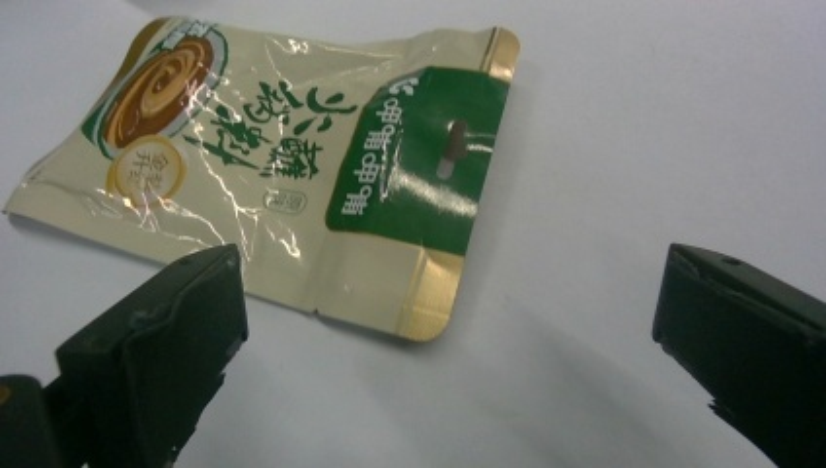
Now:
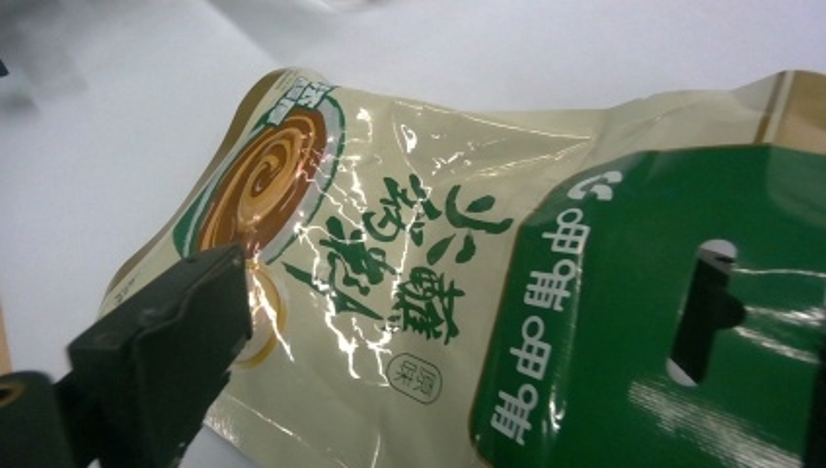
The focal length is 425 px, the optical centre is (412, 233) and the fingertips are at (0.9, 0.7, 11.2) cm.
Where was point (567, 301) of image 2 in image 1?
[389, 144]
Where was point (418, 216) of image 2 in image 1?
[285, 107]
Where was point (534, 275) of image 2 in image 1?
[370, 134]
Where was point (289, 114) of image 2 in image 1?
[181, 41]
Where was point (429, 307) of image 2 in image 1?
[296, 160]
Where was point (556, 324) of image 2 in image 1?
[382, 155]
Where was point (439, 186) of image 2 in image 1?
[301, 88]
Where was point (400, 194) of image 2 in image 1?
[272, 93]
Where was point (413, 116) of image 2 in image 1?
[280, 43]
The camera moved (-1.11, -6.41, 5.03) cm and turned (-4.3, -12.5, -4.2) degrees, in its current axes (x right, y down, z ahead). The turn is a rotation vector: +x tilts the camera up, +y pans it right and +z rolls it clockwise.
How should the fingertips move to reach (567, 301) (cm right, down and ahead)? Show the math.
Match in image 1: (389, 144)
Lens distortion: small
With the camera's turn undone = (389, 144) rotated by (4.3, 12.5, 4.2) degrees = (491, 110)
Disparity in y = 110 − 301 = -191 px
Pixels from centre = 110 − 233 = -123 px
Depth = (focal length × move down − pixels from centre × move ahead) ÷ disparity = (425 × (-6.41) − (-123) × 5.03) ÷ (-191) = (-2724.25 − (-618.69)) ÷ (-191) = -2105.56 ÷ (-191) = 11.0 cm
Right of the camera = (x − centre x) × depth ÷ focal length = (567 − 412) × 11.0 ÷ 425 = 4.0 cm
Down from the camera = (y − centre y) × depth ÷ focal length = (301 − 233) × 11.0 ÷ 425 = 1.8 cm
Offset = (right, down, depth) − fingertips = (4.0, 1.8, 11.0) − (0.9, 0.7, 11.2) = (3.1, 1.1, -0.2) cm
Is that point where the fingertips would close? maybe
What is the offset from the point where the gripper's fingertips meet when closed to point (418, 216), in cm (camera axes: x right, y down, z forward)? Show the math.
Match in image 1: (285, 107)
Lens distortion: small
With the camera's turn undone = (285, 107) rotated by (4.3, 12.5, 4.2) degrees = (390, 71)
Disparity in y = 71 − 216 = -145 px
Pixels from centre = 71 − 233 = -162 px
Depth = (focal length × move down − pixels from centre × move ahead) ÷ disparity = (425 × (-6.41) − (-162) × 5.03) ÷ (-145) = (-2724.25 − (-814.86)) ÷ (-145) = -1909.39 ÷ (-145) = 13.2 cm
Right of the camera = (x − centre x) × depth ÷ focal length = (418 − 412) × 13.2 ÷ 425 = 0.2 cm
Down from the camera = (y − centre y) × depth ÷ focal length = (216 − 233) × 13.2 ÷ 425 = -0.5 cm
Offset = (right, down, depth) − fingertips = (0.2, -0.5, 13.2) − (0.9, 0.7, 11.2) = (-0.7, -1.2, 2.0) cm
Is that point where the fingertips would close? no
